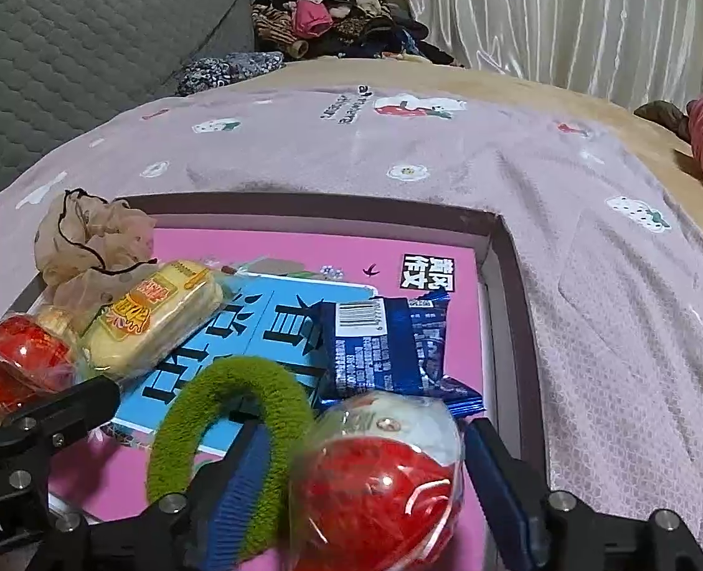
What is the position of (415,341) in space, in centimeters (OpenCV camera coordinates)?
(2.6, 2.3, 15.5)

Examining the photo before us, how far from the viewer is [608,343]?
0.591 ft

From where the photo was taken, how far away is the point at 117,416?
0.15 m

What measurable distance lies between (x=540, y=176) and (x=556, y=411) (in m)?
0.26

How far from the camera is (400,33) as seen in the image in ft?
4.88

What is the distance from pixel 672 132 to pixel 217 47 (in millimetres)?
1602

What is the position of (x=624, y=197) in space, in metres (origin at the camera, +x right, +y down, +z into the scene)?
(0.291, -0.105, 0.329)

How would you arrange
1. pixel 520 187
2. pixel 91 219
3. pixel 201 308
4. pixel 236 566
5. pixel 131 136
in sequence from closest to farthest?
1. pixel 236 566
2. pixel 201 308
3. pixel 91 219
4. pixel 520 187
5. pixel 131 136

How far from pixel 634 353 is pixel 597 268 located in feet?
0.26

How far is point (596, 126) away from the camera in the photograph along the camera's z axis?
57.8cm

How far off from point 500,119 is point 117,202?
524 millimetres

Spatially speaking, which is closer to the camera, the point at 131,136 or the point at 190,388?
the point at 190,388

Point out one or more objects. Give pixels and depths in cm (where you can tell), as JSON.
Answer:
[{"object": "blue snack packet", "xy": [386, 347], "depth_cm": 15.4}, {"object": "green hair ring", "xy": [231, 421]}, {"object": "grey quilted headboard", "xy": [0, 48]}]

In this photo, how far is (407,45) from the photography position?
5.093ft

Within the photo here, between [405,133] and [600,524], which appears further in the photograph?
[405,133]

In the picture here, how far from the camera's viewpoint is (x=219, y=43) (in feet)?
3.62

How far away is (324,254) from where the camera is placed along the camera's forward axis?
0.807ft

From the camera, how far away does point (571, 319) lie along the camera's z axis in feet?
0.64
